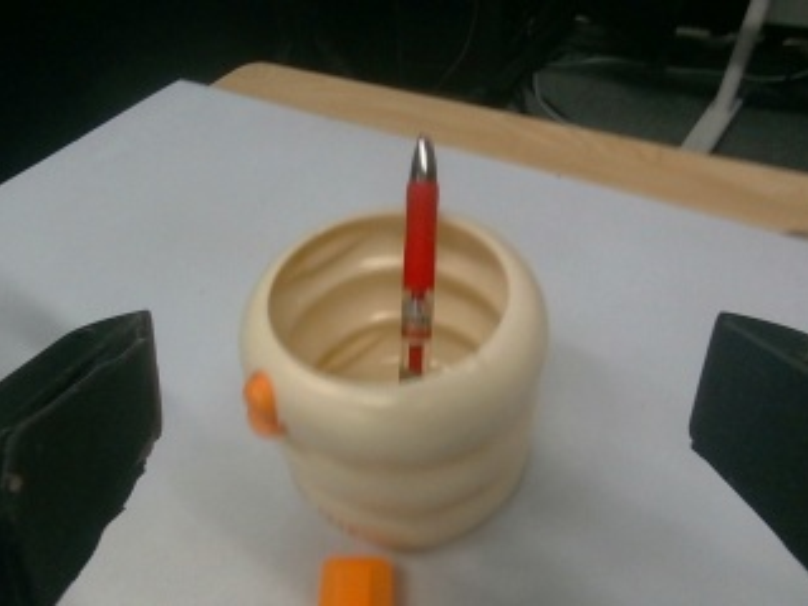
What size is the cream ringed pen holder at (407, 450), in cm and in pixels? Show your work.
True size ≈ 12.3 cm
Edges: (393, 215), (393, 546)
Size in the image = 546 - 215 = 331 px
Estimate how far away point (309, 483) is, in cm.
19.8
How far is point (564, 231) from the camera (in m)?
0.331
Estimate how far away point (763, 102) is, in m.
1.495
